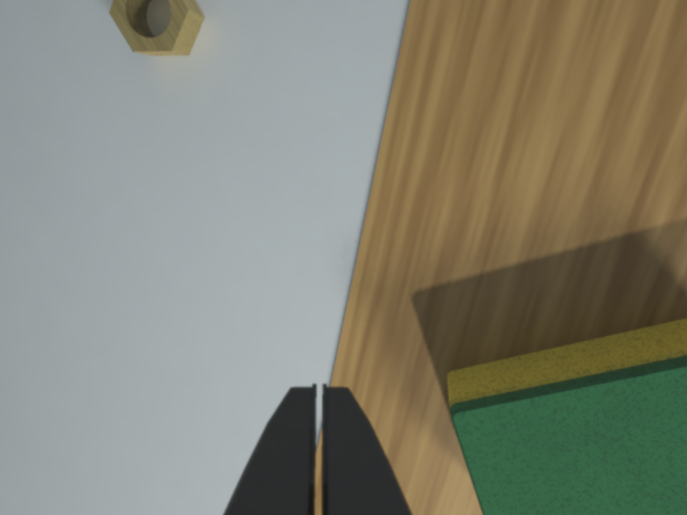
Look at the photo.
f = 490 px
The nut seen at column 140, row 32 and the sponge seen at column 584, row 431: distance?
1: 20.9 cm
2: 14.1 cm
1
How far is the nut seen at column 140, row 32 from me, looking through this camera?
1: 9.2 cm
2: 17.4 cm
2
Determine whether pixel column 329, row 253 or the sponge seen at column 584, row 431 is closer to the camera.
1: the sponge seen at column 584, row 431
2: pixel column 329, row 253
1
Checking: how far is pixel column 567, row 184 from my camera right now?
1: 32.5 cm
2: 17.4 cm
2
Which sits closer to the camera, pixel column 571, row 200 or pixel column 41, row 218, in this frame?
1: pixel column 571, row 200
2: pixel column 41, row 218
1
what is distance of pixel column 529, row 188 to the camera
1: 37.7 cm
2: 17.6 cm
3: 3.9 cm
4: 8.3 cm
2
